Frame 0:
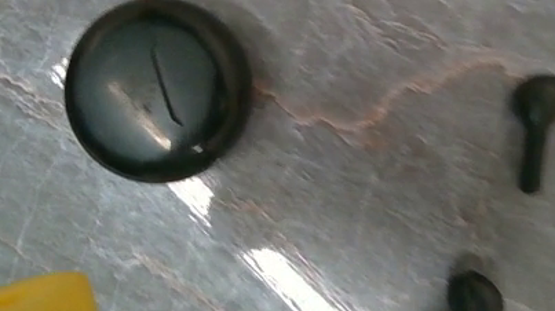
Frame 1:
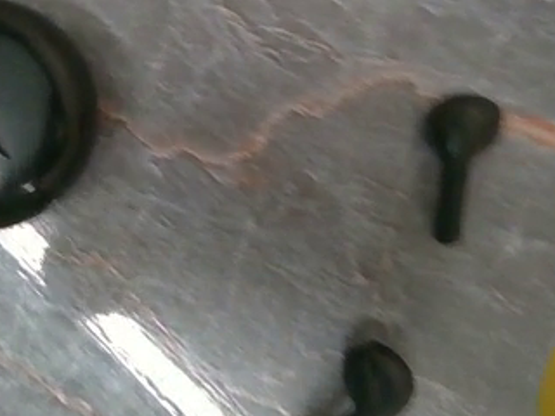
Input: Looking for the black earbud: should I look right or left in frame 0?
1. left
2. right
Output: 2
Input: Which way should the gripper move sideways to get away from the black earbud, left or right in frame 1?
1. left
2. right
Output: 1
